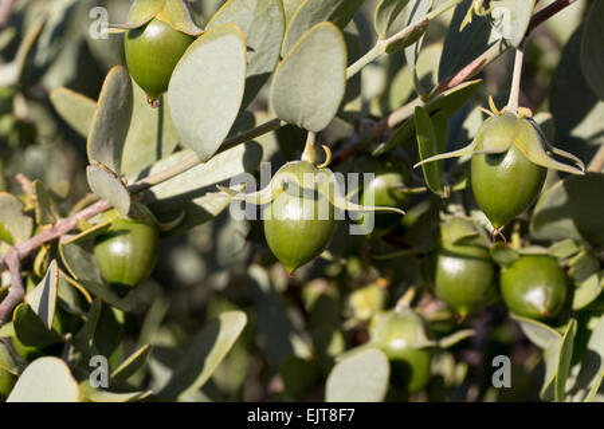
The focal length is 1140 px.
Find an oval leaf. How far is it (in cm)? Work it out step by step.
Location: (208, 89)
Endpoints: (195, 150), (224, 24)
Apparent size = √((224 - 195)² + (150 - 24)²) = 129 px
Real size ≈ 2.1 cm
Distance = focal length · real size / apparent size = 1140 · 2.1 / 129 = 18.6 cm
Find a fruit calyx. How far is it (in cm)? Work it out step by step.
Location: (514, 137)
Endpoints: (418, 162), (581, 161)
Apparent size = √((581 - 418)² + (162 - 161)²) = 163 px
Real size ≈ 2.7 cm
Distance = focal length · real size / apparent size = 1140 · 2.7 / 163 = 18.9 cm
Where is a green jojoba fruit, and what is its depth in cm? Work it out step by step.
Location: (510, 164)
Endpoints: (478, 204), (540, 129)
Apparent size = √((540 - 478)² + (204 - 129)²) = 97 px
Real size ≈ 1.6 cm
Distance = focal length · real size / apparent size = 1140 · 1.6 / 97 = 18.8 cm
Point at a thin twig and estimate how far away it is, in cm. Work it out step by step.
Location: (516, 79)
Endpoints: (512, 113), (522, 42)
Apparent size = √((522 - 512)² + (113 - 42)²) = 72 px
Real size ≈ 1.2 cm
Distance = focal length · real size / apparent size = 1140 · 1.2 / 72 = 19.0 cm
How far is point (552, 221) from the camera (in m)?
0.231
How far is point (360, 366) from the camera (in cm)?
22.6
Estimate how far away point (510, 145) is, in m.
0.189
